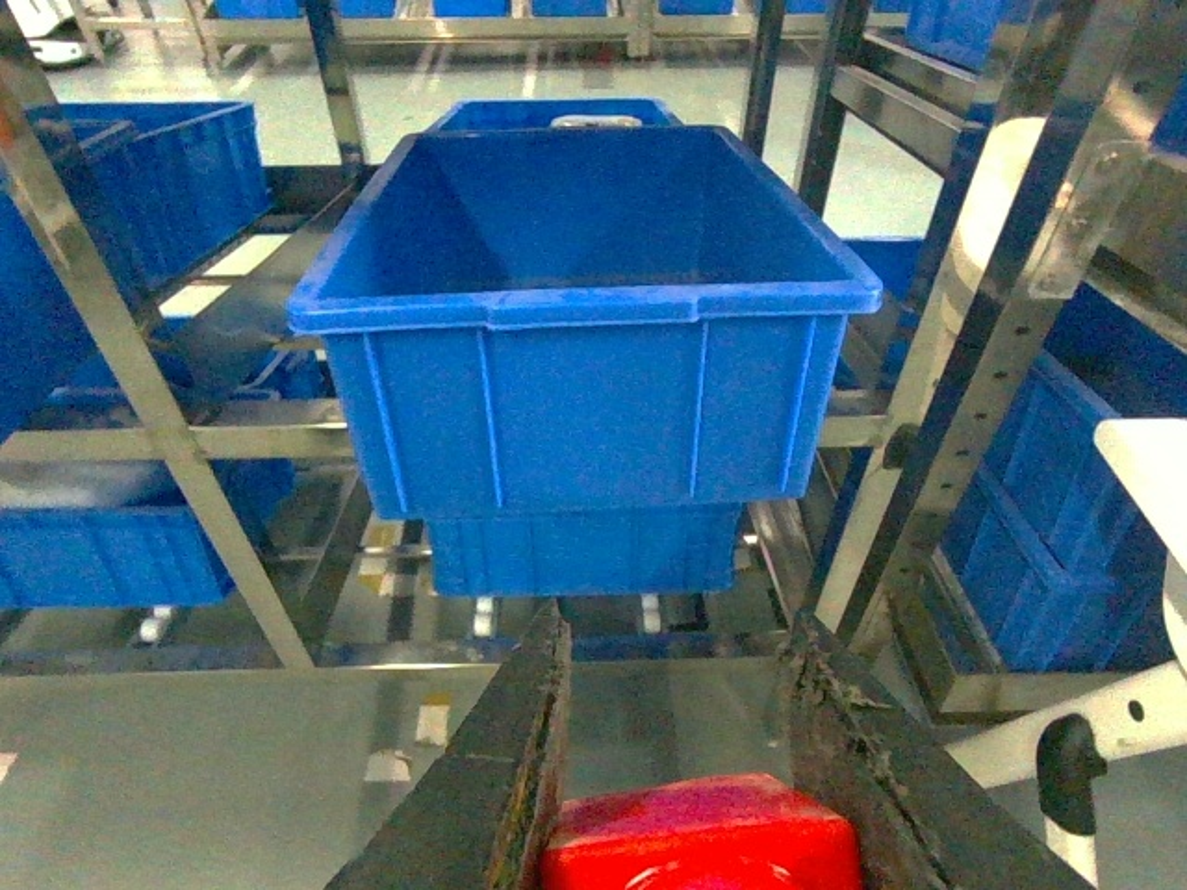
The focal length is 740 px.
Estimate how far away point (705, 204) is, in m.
0.87
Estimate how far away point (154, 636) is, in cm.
98.6
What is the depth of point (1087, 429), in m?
0.69
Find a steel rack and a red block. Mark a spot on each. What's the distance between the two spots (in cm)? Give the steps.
Steel rack: at (158, 408), depth ~ 62.6 cm
Red block: at (700, 839), depth ~ 7.2 cm
Offset in the image plane ~ 40.0 cm
Depth offset = 62.6 - 7.2 = 55.4 cm
Total distance = sqrt(offset in the image plane**2 + depth offset**2) = sqrt(40.0**2 + 55.4**2) = 68.3 cm
